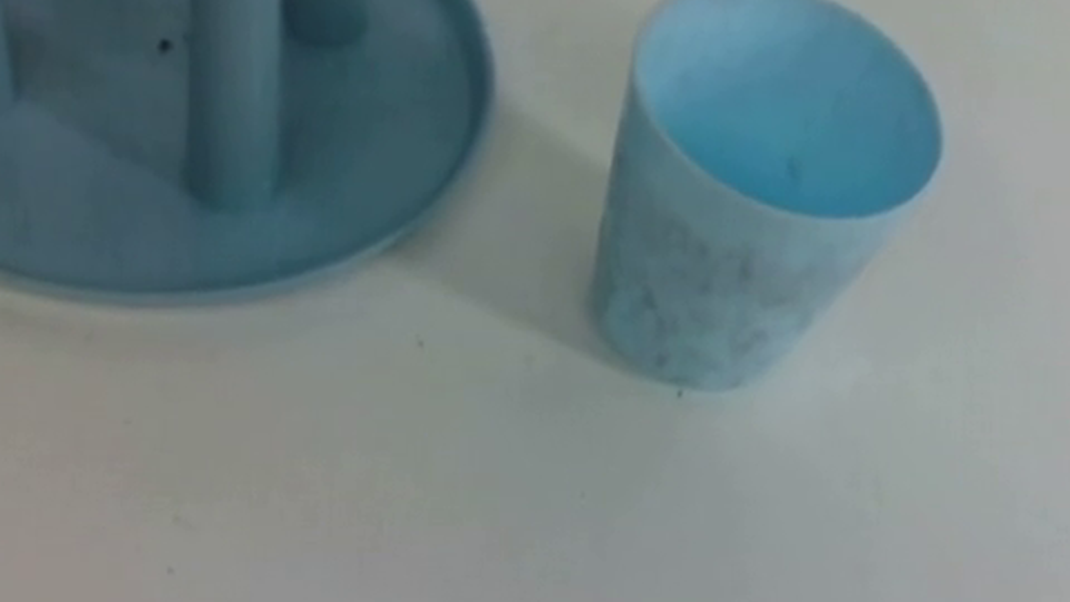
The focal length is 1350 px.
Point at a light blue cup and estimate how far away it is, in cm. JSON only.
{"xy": [779, 141], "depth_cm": 36.9}
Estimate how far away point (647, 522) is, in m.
0.346
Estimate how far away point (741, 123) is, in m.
0.365
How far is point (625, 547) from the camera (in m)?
0.340
